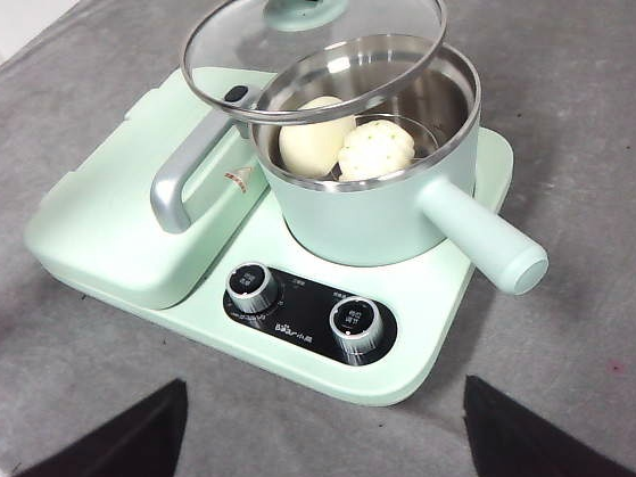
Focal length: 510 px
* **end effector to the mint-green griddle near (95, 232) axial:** 287 millimetres
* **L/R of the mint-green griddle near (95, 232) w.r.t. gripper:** left
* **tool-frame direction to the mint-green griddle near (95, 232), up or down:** down
